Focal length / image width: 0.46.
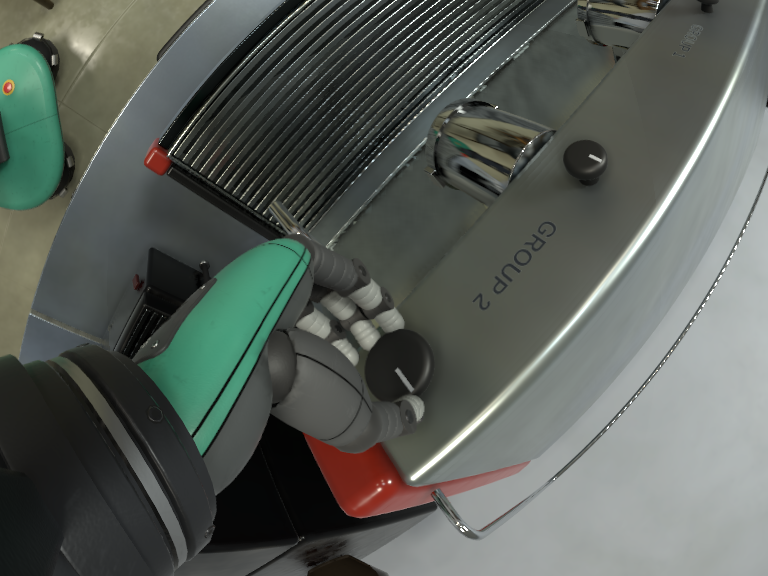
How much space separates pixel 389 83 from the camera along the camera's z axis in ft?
1.426

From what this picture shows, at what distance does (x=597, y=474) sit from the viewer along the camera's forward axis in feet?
1.746

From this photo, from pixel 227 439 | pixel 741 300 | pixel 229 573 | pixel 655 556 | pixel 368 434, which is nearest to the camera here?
pixel 227 439

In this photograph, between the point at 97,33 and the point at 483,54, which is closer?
the point at 483,54

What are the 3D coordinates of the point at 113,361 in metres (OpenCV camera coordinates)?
(-0.056, 0.015, 0.057)

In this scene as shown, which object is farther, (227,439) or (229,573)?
(229,573)

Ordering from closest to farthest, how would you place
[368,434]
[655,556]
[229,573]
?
1. [368,434]
2. [229,573]
3. [655,556]

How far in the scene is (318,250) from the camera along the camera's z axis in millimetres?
147

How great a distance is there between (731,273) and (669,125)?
0.649m

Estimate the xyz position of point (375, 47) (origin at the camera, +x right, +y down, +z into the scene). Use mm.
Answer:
(-11, -319, 392)

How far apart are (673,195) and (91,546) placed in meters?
0.265

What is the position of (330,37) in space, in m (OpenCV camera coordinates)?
(-0.072, -0.339, 0.389)

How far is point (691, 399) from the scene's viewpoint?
474 millimetres

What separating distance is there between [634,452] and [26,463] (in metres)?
0.775

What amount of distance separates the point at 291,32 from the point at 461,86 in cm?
25.8

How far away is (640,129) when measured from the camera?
0.576ft

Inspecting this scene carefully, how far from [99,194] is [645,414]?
3.512ft

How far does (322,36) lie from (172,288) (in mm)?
440

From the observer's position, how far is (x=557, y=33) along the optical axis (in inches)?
15.87

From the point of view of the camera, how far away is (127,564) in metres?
0.033

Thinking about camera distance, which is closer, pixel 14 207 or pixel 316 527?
pixel 316 527

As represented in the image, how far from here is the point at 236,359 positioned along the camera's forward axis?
8.0 cm

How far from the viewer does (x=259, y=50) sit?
0.357m
